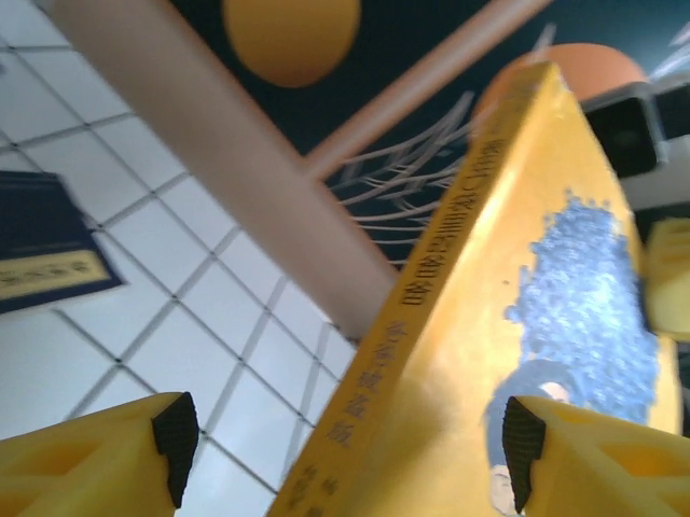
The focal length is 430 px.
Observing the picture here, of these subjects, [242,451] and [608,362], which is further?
[242,451]

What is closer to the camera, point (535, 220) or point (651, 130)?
point (535, 220)

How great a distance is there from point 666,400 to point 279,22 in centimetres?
58.6

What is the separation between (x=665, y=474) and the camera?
6.7cm

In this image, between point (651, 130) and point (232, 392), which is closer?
point (651, 130)

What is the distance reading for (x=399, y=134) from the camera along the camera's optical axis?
61.3cm

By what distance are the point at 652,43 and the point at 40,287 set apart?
71.0 centimetres

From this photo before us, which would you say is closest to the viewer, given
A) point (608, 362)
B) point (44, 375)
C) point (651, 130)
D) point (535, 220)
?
point (535, 220)

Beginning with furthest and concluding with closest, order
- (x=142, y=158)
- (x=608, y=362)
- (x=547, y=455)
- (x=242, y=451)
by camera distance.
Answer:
1. (x=142, y=158)
2. (x=242, y=451)
3. (x=608, y=362)
4. (x=547, y=455)

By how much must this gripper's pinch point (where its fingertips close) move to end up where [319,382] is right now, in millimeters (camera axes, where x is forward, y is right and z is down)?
(476, -33, 129)

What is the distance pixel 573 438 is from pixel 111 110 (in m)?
0.602

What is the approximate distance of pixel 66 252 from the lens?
0.363 metres

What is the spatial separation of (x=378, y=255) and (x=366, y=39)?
32.0 centimetres

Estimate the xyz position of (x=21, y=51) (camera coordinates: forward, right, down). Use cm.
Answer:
(45.9, -35.0, -22.8)

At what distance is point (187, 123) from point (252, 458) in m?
0.480

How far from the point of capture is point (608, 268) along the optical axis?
0.510 ft

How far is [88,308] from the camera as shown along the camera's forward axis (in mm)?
362

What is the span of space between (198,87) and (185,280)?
308 mm

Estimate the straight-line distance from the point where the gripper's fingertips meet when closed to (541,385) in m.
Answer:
0.061

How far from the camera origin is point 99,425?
7.4 cm

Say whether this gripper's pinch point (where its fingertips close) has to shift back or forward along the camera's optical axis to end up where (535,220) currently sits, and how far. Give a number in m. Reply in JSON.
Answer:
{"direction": "forward", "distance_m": 0.032}

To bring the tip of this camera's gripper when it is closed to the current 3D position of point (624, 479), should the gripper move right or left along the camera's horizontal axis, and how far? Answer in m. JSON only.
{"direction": "right", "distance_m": 0.039}

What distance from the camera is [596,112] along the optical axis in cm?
21.2

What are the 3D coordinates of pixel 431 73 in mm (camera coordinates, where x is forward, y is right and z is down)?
(572, 120, -252)

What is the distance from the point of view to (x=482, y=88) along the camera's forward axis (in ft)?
1.875

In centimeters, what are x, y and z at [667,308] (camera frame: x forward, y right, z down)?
(16.2, 12.5, 1.8)

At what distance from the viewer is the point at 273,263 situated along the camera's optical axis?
63.9 cm
